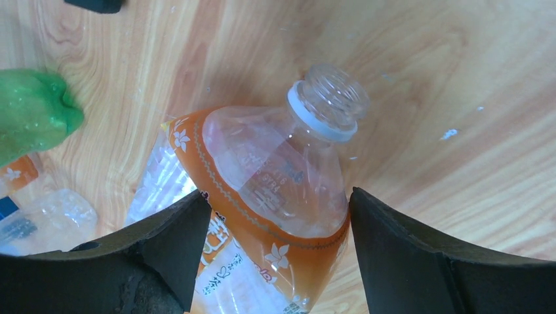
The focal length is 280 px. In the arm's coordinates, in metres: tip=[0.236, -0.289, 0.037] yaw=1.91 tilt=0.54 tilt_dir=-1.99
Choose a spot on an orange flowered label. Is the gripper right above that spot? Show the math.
Orange flowered label: pixel (294, 260)
Spot straight below the gripper: (280, 192)
Error right in the image ≈ 0.022 m
Error up in the image ≈ -0.004 m
Image right, in the arm's axes = (cos(yaw), sin(yaw)) = (cos(1.91), sin(1.91)) = (-0.333, 0.943)
Image up, in the arm's axes = (-sin(yaw), cos(yaw)) = (-0.943, -0.333)
Move = error right · image right + error up · image up = 0.022 · (-0.333, 0.943) + (-0.004) · (-0.943, -0.333) = (-0.004, 0.022) m
New position = tip + move = (0.236, -0.289) + (-0.004, 0.022) = (0.232, -0.267) m
Distance to move = √((-0.004)² + 0.022²) = 0.022 m
Lined up (within 0.02 m)? 0.022 ≥ 0.02, so no
